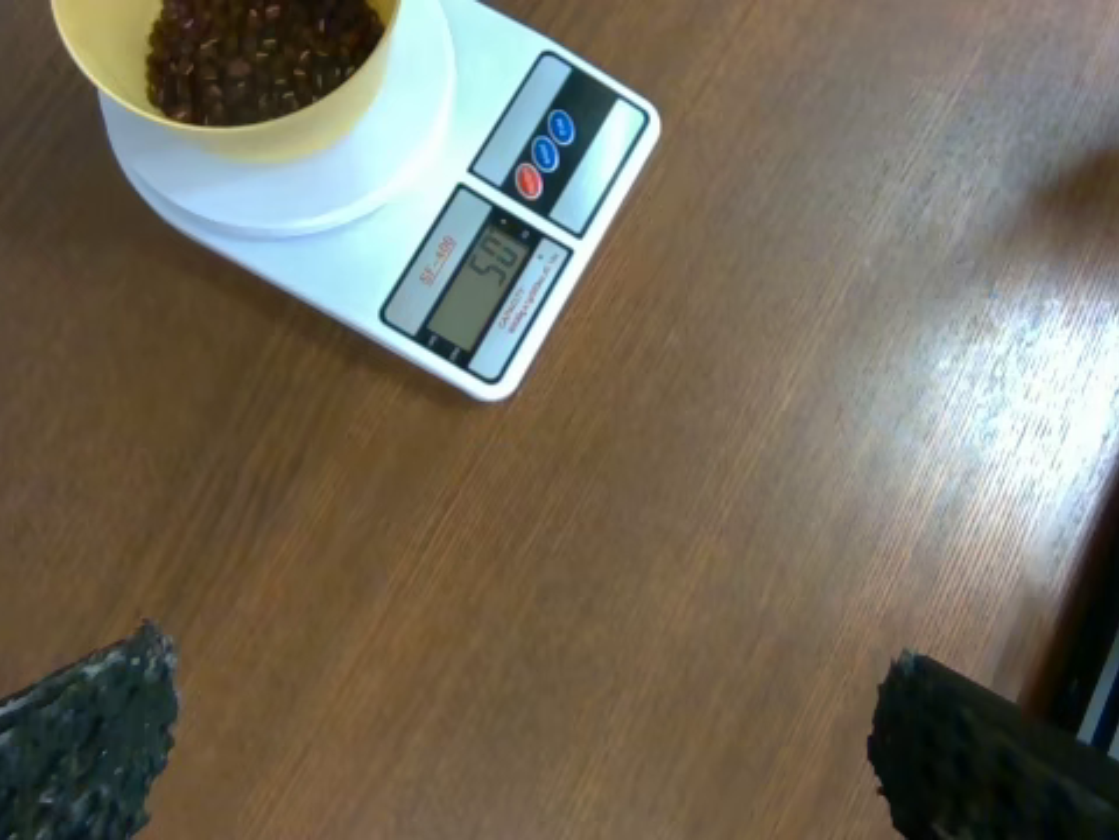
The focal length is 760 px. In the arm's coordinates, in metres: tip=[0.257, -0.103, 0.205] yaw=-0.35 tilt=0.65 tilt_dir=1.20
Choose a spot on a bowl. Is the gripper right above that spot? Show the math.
Bowl: at (234, 138)
Where the gripper would land: (524, 606)
Offset right in the picture ≈ -0.101 m
Offset up in the picture ≈ 0.157 m
Picture right, in the arm's axes = (cos(yaw), sin(yaw)) = (cos(-0.35), sin(-0.35)) = (0.939, -0.343)
Picture up, in the arm's axes = (-sin(yaw), cos(yaw)) = (0.343, 0.939)
Move = offset right × picture right + offset up × picture up = -0.101 × (0.939, -0.343) + 0.157 × (0.343, 0.939) = (-0.041, 0.182) m
Target = tip + move = (0.257, -0.103) + (-0.041, 0.182) = (0.216, 0.079) m
Distance to move = √((-0.041)² + 0.182²) = 0.187 m
Lined up (within 0.02 m)? 0.187 ≥ 0.02, so no
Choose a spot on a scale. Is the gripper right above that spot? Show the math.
Scale: at (490, 281)
Where the gripper would land: (524, 606)
Offset right in the picture ≈ -0.016 m
Offset up in the picture ≈ 0.131 m
Picture right, in the arm's axes = (cos(yaw), sin(yaw)) = (cos(-0.35), sin(-0.35)) = (0.939, -0.343)
Picture up, in the arm's axes = (-sin(yaw), cos(yaw)) = (0.343, 0.939)
Move = offset right × picture right + offset up × picture up = -0.016 × (0.939, -0.343) + 0.131 × (0.343, 0.939) = (0.030, 0.128) m
Target = tip + move = (0.257, -0.103) + (0.030, 0.128) = (0.287, 0.025) m
Distance to move = √(0.030² + 0.128²) = 0.131 m
Lined up (within 0.02 m)? 0.131 ≥ 0.02, so no
